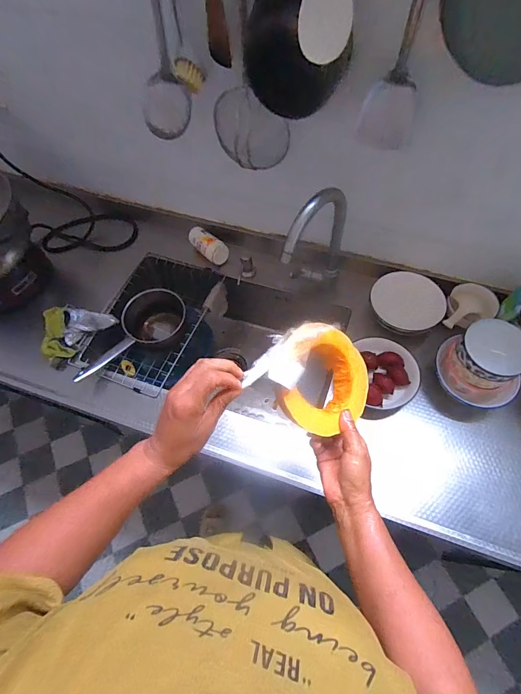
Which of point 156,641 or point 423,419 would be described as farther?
point 423,419

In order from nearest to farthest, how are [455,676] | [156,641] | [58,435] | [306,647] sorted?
[156,641], [306,647], [455,676], [58,435]

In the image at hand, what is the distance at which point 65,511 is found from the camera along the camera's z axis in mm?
343

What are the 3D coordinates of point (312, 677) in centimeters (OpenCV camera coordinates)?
(3.7, 23.3, 21.4)

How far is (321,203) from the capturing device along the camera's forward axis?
0.617 metres

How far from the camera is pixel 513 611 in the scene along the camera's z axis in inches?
42.91

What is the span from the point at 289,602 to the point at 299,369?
0.763 feet

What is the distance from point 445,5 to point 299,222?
12.39 inches

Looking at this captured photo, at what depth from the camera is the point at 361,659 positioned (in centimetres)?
23.9

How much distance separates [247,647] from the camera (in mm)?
223

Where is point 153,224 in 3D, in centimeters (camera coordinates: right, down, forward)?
(-32.7, -36.4, 109.8)

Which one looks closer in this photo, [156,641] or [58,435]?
[156,641]

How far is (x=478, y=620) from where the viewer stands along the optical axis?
107.8cm

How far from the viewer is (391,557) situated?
0.360 metres

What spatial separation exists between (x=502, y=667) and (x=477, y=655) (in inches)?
3.30

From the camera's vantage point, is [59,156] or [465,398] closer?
[465,398]

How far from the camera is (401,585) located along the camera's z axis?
343 mm

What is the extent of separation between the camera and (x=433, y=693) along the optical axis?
0.286 metres

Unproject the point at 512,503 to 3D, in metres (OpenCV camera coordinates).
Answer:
(0.501, 0.314, 0.629)

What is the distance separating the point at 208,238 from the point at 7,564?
81.8 centimetres

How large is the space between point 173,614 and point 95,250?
1.068m

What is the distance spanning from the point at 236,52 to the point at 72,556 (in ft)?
2.436

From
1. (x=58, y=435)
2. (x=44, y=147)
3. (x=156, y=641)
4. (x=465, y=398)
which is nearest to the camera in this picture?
(x=156, y=641)
